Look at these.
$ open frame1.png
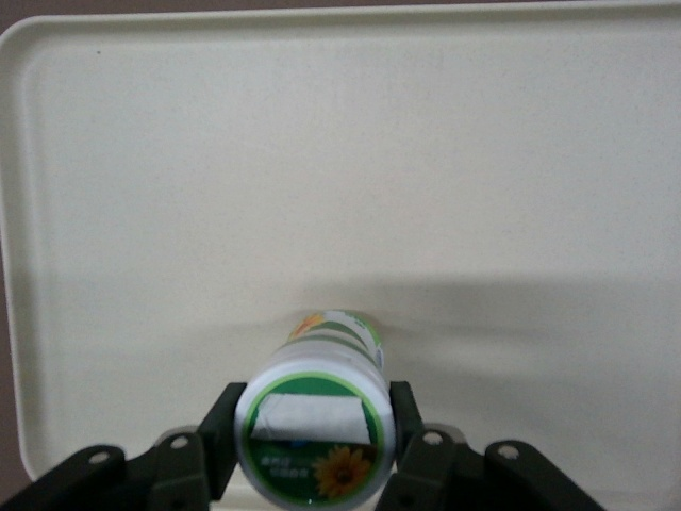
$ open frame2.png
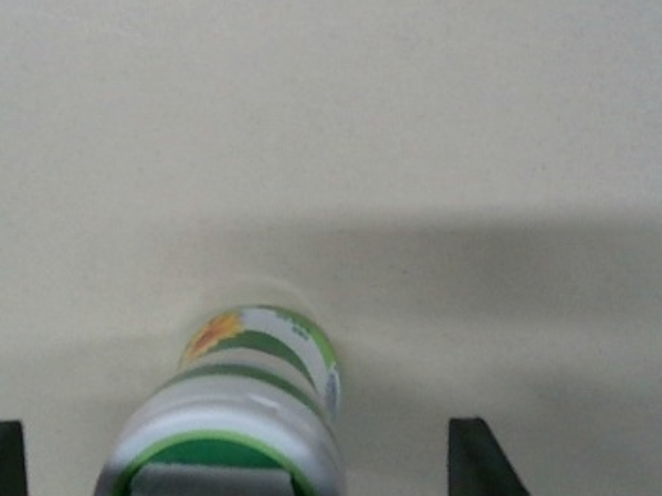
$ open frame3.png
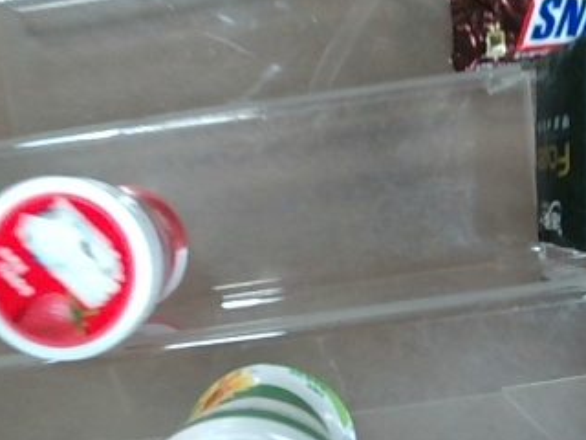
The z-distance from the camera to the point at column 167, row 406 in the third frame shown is 22.7 cm.
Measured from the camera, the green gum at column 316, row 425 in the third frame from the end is 12.9 cm away.
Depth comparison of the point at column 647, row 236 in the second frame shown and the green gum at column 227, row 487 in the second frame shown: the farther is the point at column 647, row 236 in the second frame shown.
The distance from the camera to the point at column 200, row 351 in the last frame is 22.7 cm.
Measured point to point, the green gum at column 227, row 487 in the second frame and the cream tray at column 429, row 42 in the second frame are 13.8 cm apart.
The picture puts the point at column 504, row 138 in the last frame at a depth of 28.9 cm.
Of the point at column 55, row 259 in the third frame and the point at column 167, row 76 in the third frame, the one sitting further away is the point at column 167, row 76 in the third frame.
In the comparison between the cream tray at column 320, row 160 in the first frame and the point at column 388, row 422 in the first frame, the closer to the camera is the point at column 388, row 422 in the first frame.
